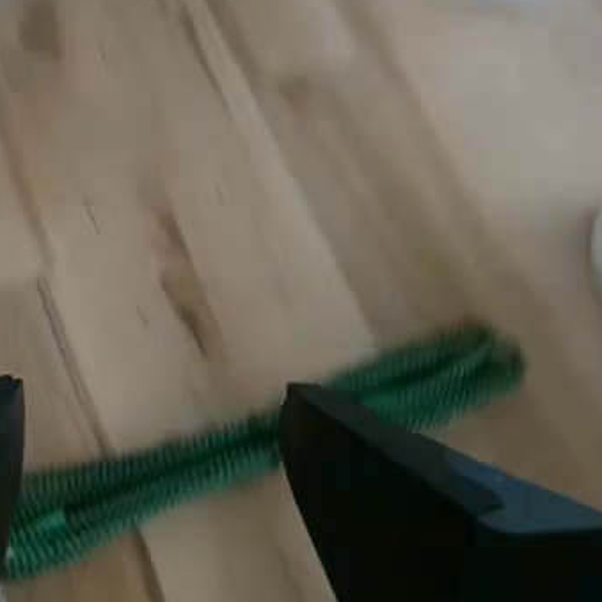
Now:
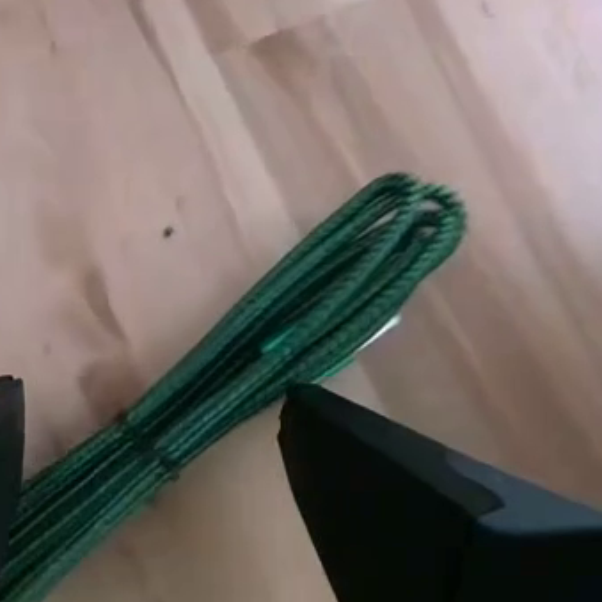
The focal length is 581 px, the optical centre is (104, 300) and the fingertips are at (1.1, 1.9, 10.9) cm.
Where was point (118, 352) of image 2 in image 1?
[185, 267]
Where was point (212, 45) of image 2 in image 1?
[252, 86]
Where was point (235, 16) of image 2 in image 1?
[266, 68]
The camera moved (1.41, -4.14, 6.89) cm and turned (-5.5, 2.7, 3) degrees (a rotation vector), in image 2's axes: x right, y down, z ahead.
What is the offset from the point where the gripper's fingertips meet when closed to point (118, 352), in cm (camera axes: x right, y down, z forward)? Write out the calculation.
In image 1: (185, 267)
Lens distortion: small
Without the rotation = (185, 267) rotated by (5.5, -2.7, -3) degrees = (155, 207)
Disparity in y = 207 - 352 = -145 px
Pixels from centre = 207 - 300 = -93 px
Depth = (focal length * move down - pixels from centre * move ahead) / disparity = (581 * (-4.14) - (-93) * 6.89) / (-145) = (-2405.34 - (-640.77)) / (-145) = -1764.57 / (-145) = 12.2 cm
Right of the camera = (x - centre x) * depth / focal length = (118 - 104) * 12.2 / 581 = 0.3 cm
Down from the camera = (y - centre y) * depth / focal length = (352 - 300) * 12.2 / 581 = 1.1 cm
From the fingertips = (right, down, depth) - fingertips = (0.3, 1.1, 12.2) - (1.1, 1.9, 10.9) = (-0.8, -0.8, 1.3) cm
Is that point where the fingertips would close? maybe
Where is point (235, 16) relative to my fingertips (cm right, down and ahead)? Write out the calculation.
In image 1: (266, 68)
Lens distortion: small, but the parallax is too slight for a reliable depth
Estimated depth ≈ 13.5 cm
Right of the camera = (x - centre x) * depth / focal length = (235 - 104) * 13.5 / 581 = 3.0 cm
Down from the camera = (y - centre y) * depth / focal length = (16 - 300) * 13.5 / 581 = -6.6 cm
From the fingertips = (right, down, depth) - fingertips = (3.0, -6.6, 13.5) - (1.1, 1.9, 10.9) = (1.9, -8.5, 2.6) cm
Is that point where the fingertips would close? no
